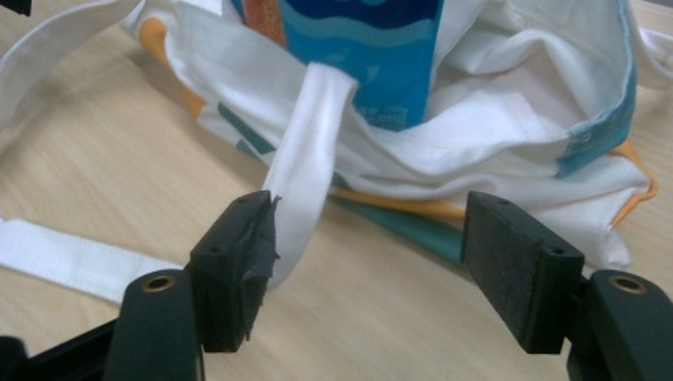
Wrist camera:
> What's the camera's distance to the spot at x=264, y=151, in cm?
About 19.8 centimeters from the camera.
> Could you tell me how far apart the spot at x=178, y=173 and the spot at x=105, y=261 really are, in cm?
I'd say 6.3 centimeters.
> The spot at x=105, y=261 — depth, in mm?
Looks like 179 millimeters.
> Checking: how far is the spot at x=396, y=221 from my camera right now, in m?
It's about 0.185 meters away.
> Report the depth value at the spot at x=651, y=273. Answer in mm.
Maybe 171 millimeters.
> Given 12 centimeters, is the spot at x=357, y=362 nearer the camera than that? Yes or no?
no
